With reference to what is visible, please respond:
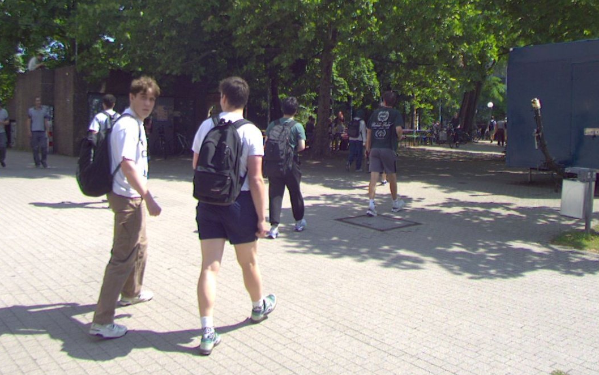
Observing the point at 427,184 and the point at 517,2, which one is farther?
the point at 517,2

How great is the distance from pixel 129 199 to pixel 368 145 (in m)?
5.53

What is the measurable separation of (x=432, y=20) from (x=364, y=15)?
61.9 inches

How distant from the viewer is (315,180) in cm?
1214

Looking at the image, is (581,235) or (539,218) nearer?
(581,235)

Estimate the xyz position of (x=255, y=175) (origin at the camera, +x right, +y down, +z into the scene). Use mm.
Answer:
(-299, -77, 3732)

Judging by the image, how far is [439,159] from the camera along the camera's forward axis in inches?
776

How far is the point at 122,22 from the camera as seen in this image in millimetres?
17212

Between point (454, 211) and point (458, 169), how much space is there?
23.2 feet

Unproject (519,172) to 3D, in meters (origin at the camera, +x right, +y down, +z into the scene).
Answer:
(5.83, -0.40, 15.34)

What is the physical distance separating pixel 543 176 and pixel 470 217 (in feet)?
22.0

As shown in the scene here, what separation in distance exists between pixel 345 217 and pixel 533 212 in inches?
127

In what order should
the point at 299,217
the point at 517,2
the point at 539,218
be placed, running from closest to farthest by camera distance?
the point at 299,217, the point at 539,218, the point at 517,2

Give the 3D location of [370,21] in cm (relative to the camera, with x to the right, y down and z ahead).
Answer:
(163, -367, 1276)

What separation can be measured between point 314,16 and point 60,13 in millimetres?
14101

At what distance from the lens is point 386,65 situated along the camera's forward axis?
24.3 metres

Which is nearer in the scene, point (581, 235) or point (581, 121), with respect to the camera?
point (581, 235)

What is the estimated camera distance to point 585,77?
1146 cm

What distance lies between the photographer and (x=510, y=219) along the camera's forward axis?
8.72m

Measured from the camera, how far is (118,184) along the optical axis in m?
3.89

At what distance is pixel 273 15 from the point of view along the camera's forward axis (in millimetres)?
13153

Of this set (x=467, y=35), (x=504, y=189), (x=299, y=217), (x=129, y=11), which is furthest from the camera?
(x=129, y=11)

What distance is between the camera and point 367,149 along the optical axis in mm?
9037
